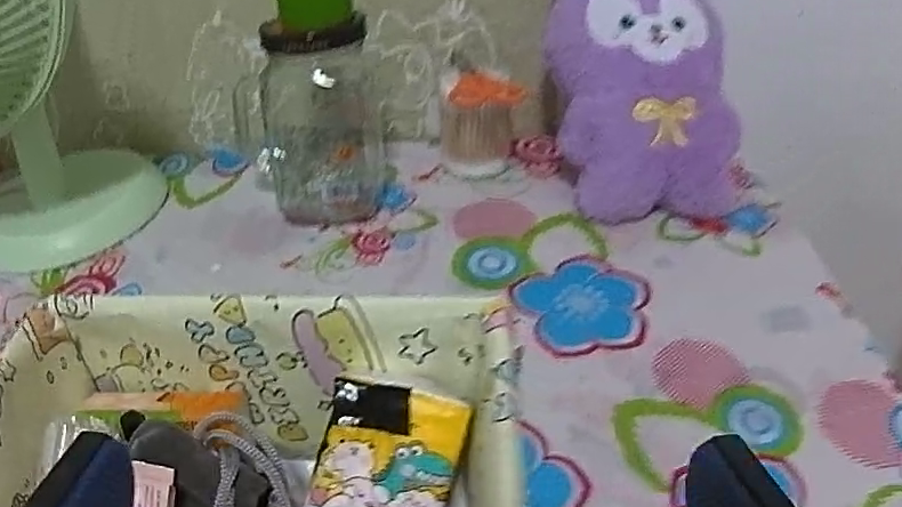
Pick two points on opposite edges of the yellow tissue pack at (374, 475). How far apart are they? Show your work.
True span: about 5.1 cm
Opposite edges: (315, 460), (451, 495)
Span in the image = sqrt((451 - 315)^2 + (495 - 460)^2) = 140 px
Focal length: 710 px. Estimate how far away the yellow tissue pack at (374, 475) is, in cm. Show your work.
Depth = focal length * true span / span in the image = 710 * 5.1 / 140 = 25.9 cm
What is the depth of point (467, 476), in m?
0.251
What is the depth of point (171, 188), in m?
0.562
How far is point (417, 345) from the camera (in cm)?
26.3
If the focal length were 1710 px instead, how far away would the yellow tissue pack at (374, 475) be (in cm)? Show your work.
Depth = focal length * true span / span in the image = 1710 * 5.1 / 140 = 62.3 cm
